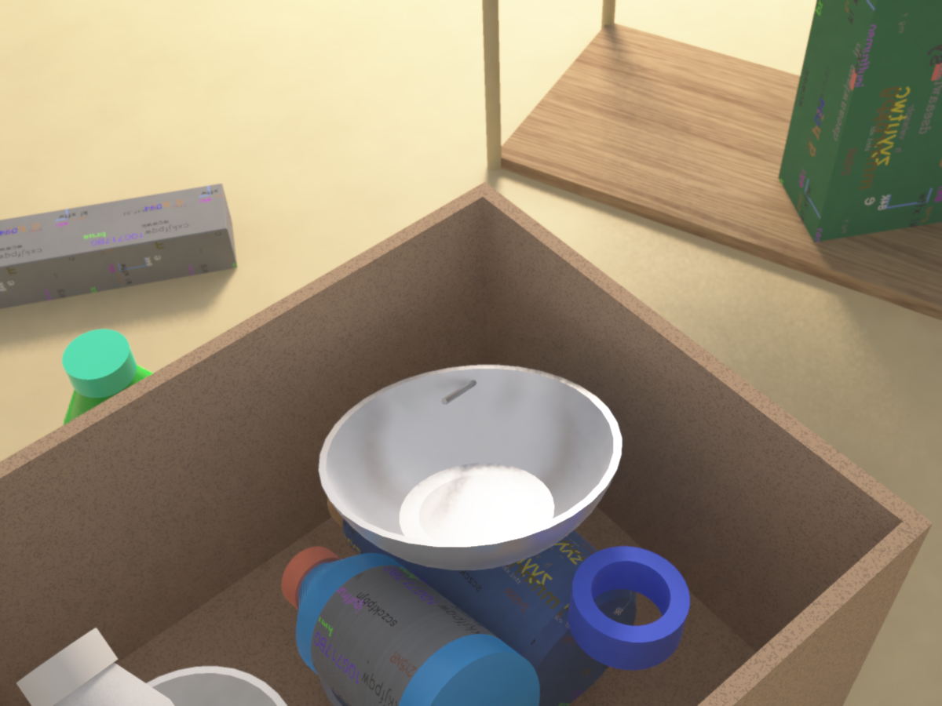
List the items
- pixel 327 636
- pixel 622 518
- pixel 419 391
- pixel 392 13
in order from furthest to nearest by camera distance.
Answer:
pixel 392 13 → pixel 622 518 → pixel 419 391 → pixel 327 636

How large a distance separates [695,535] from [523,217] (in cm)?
17.7

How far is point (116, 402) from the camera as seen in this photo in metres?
0.485

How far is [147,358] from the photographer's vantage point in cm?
72.8

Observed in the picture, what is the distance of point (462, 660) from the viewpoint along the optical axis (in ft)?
1.416

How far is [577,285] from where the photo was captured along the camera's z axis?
0.534m

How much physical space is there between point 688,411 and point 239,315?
0.344 meters

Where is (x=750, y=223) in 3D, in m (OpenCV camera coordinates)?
(0.187, -0.086, 0.773)

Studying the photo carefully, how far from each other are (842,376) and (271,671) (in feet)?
1.228

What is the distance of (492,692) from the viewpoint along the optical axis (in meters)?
0.441

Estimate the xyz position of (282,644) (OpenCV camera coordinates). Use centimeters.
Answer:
(-9.7, 14.9, 59.3)

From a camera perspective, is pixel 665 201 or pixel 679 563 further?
pixel 665 201

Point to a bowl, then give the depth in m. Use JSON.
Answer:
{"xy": [471, 465], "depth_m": 0.535}

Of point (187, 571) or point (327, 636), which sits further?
point (187, 571)

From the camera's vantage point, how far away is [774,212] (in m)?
0.779

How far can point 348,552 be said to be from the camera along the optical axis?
62.7 centimetres

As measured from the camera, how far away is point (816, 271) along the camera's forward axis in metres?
0.750

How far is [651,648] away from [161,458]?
0.754 ft
